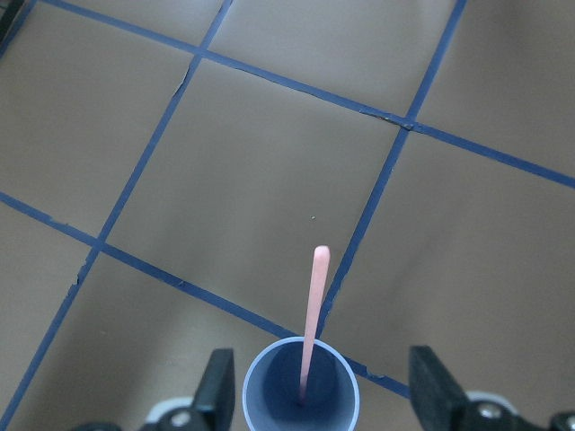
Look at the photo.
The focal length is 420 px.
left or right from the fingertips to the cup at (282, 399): left
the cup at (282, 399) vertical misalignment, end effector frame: down: 12.4cm
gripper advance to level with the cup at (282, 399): 19.2cm
